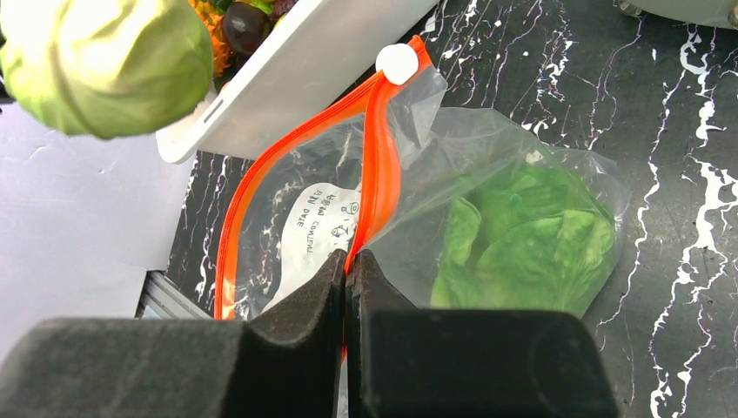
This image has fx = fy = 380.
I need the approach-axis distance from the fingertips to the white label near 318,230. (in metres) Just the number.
0.029
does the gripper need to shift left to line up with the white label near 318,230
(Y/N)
Y.
